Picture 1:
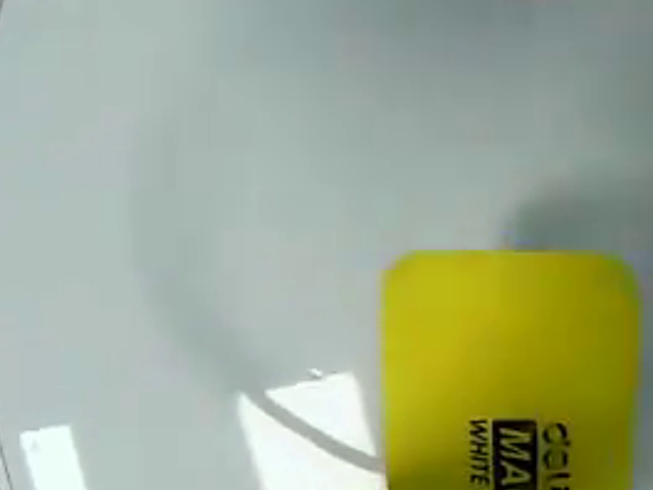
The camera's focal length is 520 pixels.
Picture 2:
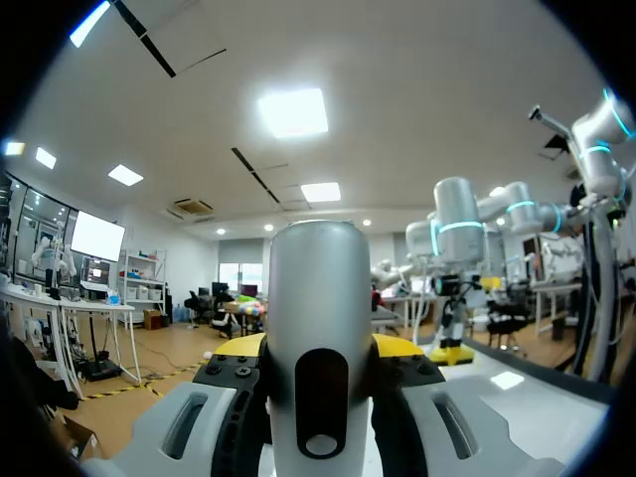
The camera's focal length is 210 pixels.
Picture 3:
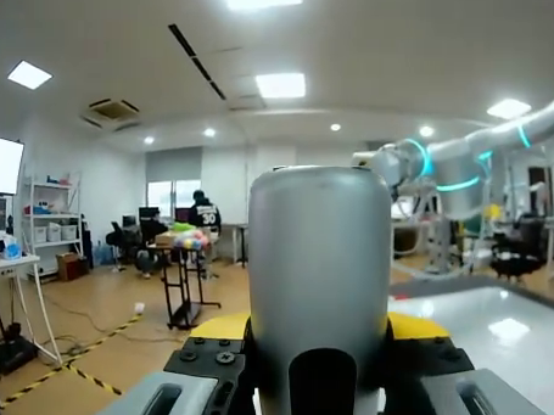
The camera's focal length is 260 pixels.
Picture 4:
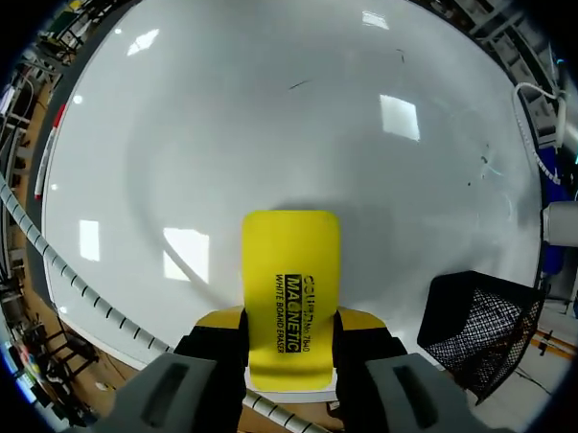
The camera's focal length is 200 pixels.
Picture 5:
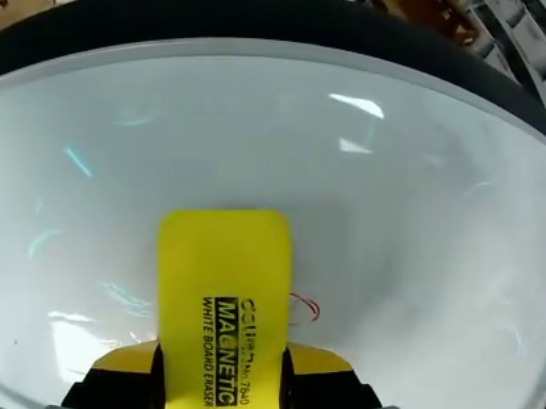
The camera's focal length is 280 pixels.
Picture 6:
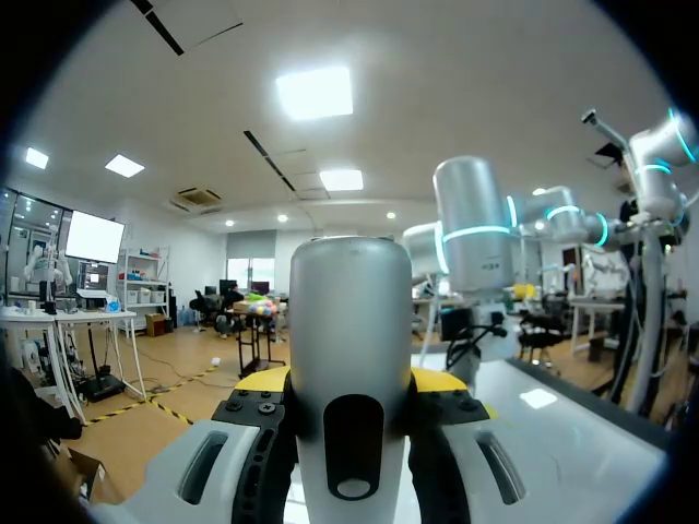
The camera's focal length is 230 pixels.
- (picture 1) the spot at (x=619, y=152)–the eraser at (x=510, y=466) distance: 4.9 inches
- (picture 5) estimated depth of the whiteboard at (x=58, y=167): 4.4 inches
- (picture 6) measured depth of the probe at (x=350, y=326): 2.9 inches
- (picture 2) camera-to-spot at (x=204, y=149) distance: 83.5 inches
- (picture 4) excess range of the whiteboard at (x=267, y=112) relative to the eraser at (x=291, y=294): 1.7 inches
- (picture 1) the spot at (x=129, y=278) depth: 8.5 inches
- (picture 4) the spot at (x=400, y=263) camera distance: 5.3 inches
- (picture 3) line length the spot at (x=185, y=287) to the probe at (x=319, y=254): 120.9 inches
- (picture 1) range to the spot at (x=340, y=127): 7.4 inches
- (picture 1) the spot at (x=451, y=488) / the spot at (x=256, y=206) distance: 5.4 inches
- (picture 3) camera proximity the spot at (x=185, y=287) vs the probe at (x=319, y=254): the probe at (x=319, y=254)
